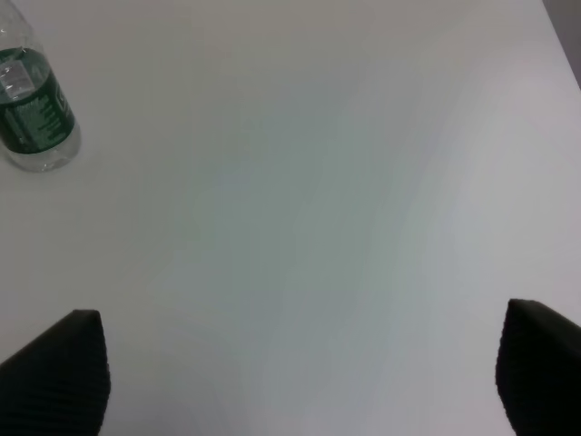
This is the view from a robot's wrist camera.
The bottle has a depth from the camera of 35.4 cm.
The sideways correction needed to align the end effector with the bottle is 16.3 cm left.
